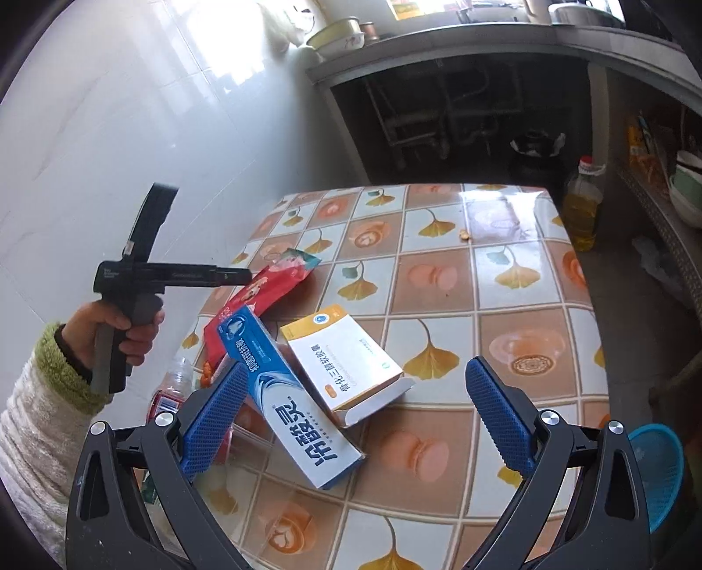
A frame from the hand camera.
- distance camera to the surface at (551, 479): 4 cm
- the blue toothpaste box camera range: 21 cm
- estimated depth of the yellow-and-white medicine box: 22 cm
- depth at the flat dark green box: no flat dark green box visible
